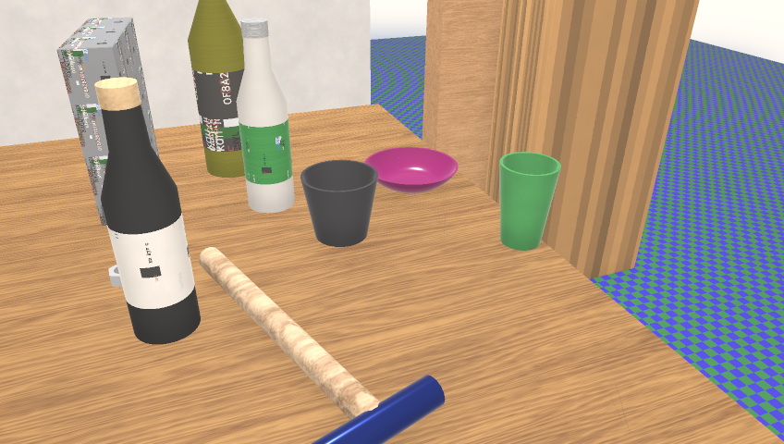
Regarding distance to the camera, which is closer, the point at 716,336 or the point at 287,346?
the point at 287,346

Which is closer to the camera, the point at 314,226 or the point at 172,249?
the point at 172,249

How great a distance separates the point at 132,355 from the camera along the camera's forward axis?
528mm

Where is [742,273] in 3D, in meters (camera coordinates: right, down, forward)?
(1.227, 0.179, 2.096)

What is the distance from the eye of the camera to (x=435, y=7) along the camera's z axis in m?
1.713

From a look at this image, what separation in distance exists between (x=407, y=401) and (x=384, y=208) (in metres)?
0.362

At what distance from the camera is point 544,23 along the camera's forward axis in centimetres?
156.8

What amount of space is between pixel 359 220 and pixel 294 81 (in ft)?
1.869

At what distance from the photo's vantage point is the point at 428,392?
460 mm

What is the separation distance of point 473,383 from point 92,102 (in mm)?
504

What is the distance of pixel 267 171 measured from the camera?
2.416 feet

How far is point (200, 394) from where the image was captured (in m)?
0.489

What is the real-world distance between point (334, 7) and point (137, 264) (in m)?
0.767

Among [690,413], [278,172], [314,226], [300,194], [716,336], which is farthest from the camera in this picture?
[716,336]

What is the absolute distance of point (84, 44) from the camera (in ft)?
2.119

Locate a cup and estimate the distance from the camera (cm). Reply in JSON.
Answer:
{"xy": [526, 197], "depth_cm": 65.0}

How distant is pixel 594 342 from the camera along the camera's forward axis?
550 mm

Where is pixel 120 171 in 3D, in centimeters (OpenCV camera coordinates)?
(-21.3, -4.0, 47.0)

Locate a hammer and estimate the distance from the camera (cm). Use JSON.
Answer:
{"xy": [324, 369], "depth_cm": 48.1}
